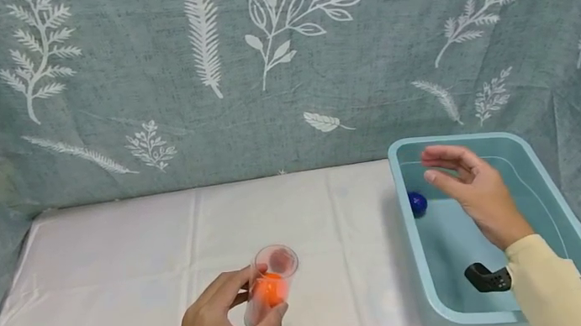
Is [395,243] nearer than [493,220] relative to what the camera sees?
No

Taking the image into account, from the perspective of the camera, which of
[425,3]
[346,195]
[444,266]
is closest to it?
[425,3]

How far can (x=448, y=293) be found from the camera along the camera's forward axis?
2.224ft

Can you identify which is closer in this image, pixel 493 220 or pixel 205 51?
pixel 493 220

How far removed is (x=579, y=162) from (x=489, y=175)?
0.332 metres

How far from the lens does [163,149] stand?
0.729m

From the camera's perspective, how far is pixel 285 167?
0.855 metres

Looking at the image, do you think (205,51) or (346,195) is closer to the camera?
(205,51)

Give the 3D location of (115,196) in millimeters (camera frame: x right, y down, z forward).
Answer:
(-331, 69, 831)

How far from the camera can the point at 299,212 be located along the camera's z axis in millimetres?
804

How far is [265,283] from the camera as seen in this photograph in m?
0.469

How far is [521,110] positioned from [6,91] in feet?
2.897

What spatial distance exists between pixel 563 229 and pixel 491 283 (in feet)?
0.602

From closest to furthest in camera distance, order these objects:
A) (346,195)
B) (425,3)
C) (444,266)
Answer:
1. (425,3)
2. (444,266)
3. (346,195)

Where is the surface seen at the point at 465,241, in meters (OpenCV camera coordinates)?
(0.306, 0.151, 0.726)

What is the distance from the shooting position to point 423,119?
2.591ft

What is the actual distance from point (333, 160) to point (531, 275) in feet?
1.521

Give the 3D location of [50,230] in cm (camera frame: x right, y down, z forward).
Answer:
(-43.8, 13.5, 81.6)

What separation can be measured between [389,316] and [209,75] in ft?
1.608

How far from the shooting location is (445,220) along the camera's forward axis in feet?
2.472

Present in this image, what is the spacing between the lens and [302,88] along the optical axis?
682 mm

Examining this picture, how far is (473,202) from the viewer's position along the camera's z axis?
49.3cm

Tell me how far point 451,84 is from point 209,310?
55.9 cm
